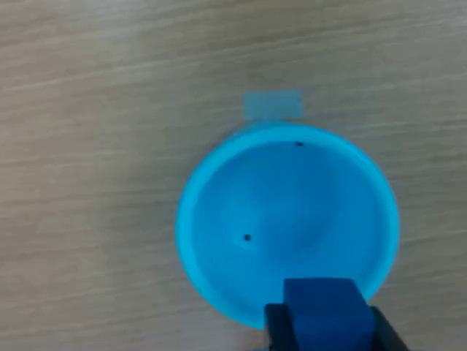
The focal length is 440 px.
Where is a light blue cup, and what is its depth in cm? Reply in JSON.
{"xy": [286, 201], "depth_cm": 26.7}
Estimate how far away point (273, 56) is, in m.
0.25
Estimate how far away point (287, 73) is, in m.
0.25
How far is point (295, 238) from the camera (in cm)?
27.0
